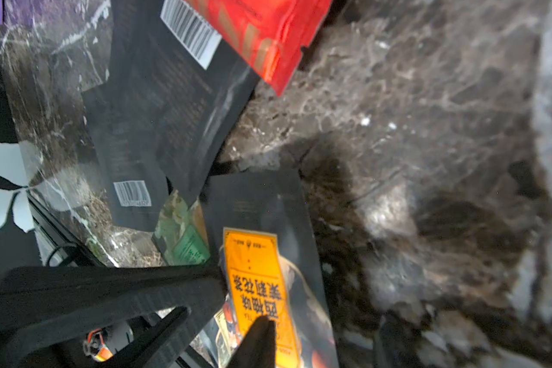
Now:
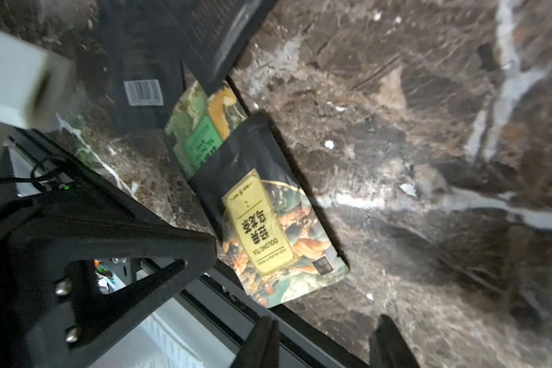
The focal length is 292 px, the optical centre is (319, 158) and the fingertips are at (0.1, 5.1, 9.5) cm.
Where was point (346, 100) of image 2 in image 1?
[340, 218]
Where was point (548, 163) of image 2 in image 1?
out of view
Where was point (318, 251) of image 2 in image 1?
out of view
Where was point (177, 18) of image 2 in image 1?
[152, 122]
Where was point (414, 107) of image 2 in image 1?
[428, 236]
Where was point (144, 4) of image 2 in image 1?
[123, 107]
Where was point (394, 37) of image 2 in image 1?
[390, 146]
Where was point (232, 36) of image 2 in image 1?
[206, 141]
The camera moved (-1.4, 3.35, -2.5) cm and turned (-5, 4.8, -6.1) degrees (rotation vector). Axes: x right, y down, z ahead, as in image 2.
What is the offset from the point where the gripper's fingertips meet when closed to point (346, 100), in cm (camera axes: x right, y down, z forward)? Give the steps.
Match in image 1: (340, 218)
Lens distortion: small
With the camera's turn undone = (340, 218) rotated by (5, -4.8, 6.1) degrees = (310, 192)
Parallax in y = 192 - 100 = 92 px
Pixels from centre = 192 - 158 = 34 px
Depth = (focal length · move down - pixels from centre · move ahead) / parallax = (292 · 3.35 - 34 · (-2.5)) / 92 = (978.2 - (-85)) / 92 = 1063.2 / 92 = 11.6 cm
Right of the camera ≈ 1.0 cm
Down from the camera ≈ -2.1 cm
From the fingertips = (right, down, depth) - fingertips = (1.0, -2.1, 11.6) - (0.1, 5.1, 9.5) = (0.9, -7.2, 2.1) cm
Between the fingers? no
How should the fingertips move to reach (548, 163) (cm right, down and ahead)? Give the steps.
Match in image 1: out of view, so can't triangulate
Depth by eye ≈ 9.1 cm
Right of the camera = (x - centre x) · depth / focal length = (548 - 319) · 9.1 / 292 = 7.1 cm
Down from the camera = (y - centre y) · depth / focal length = (163 - 158) · 9.1 / 292 = 0.2 cm
From the fingertips = (right, down, depth) - fingertips = (7.1, 0.2, 9.1) - (0.1, 5.1, 9.5) = (7.0, -4.9, -0.4) cm
Between the fingers? no
